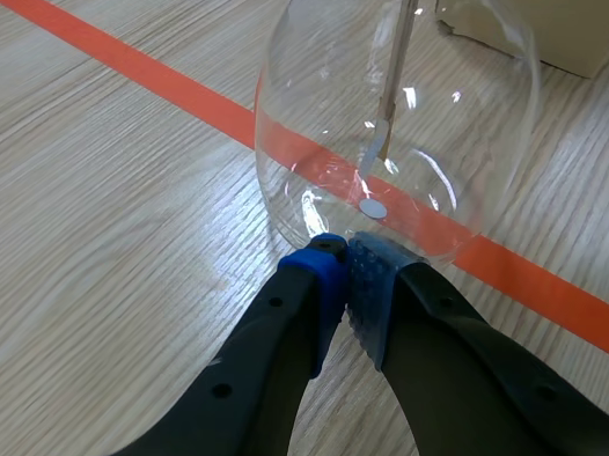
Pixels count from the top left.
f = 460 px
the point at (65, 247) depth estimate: 188 mm.
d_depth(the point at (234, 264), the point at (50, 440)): 36 mm.
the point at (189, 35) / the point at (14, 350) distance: 194 mm.
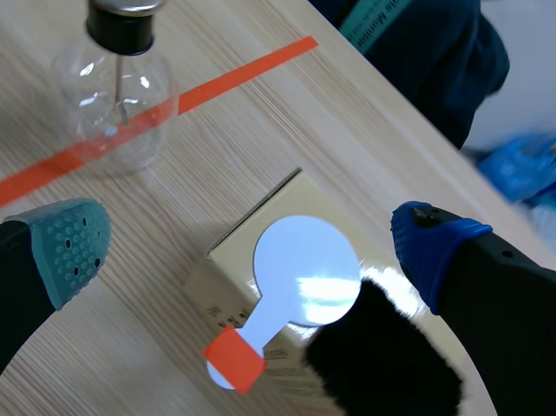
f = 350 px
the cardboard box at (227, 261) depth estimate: 205 mm.
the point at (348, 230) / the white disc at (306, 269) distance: 46 mm.
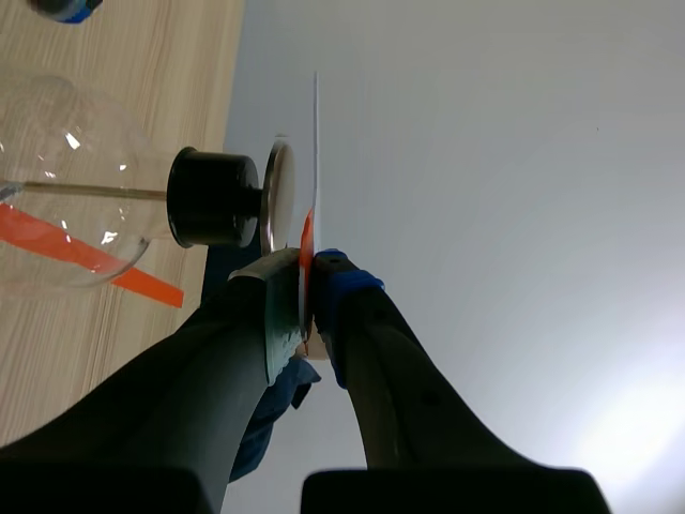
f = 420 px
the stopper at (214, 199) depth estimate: 150 mm.
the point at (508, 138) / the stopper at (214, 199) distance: 923 mm.
